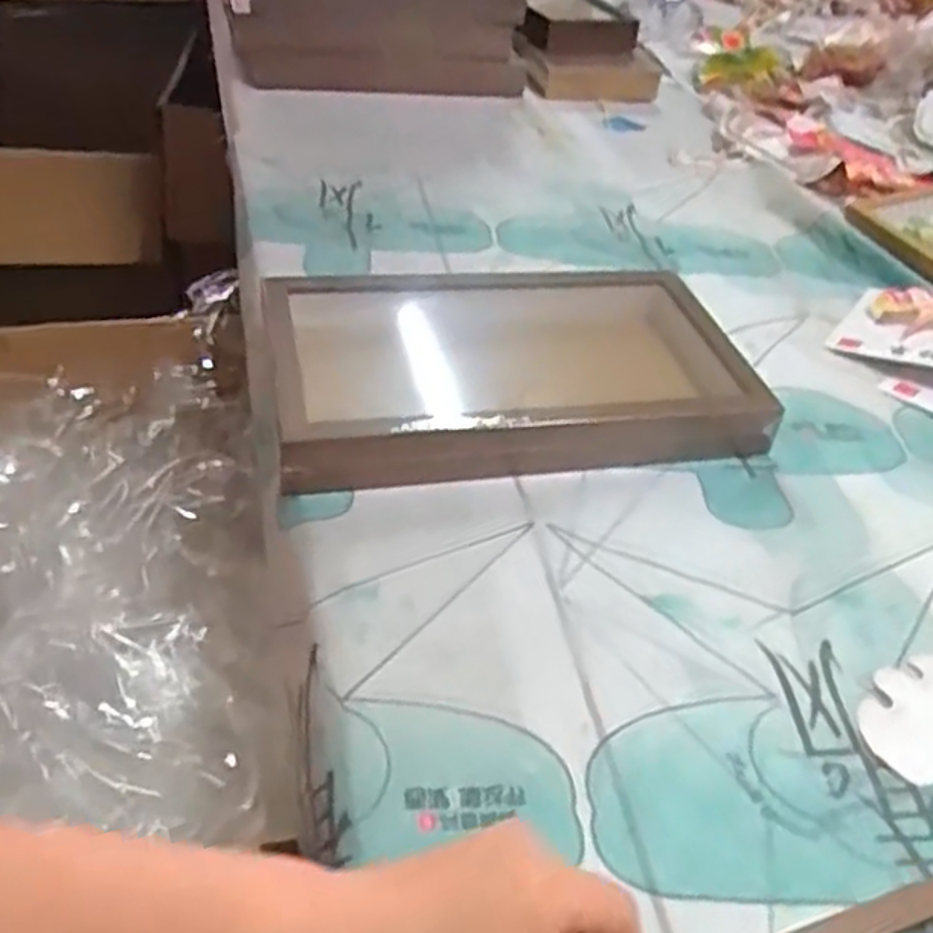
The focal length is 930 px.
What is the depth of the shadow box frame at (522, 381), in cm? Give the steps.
Edge pixels: (273, 407), (762, 377)
Real size ≈ 36.5 cm
Apparent size = √((762 − 273)² + (407 − 377)²) = 490 px
Distance = focal length × real size ÷ apparent size = 930 × 36.5 ÷ 490 = 69.3 cm
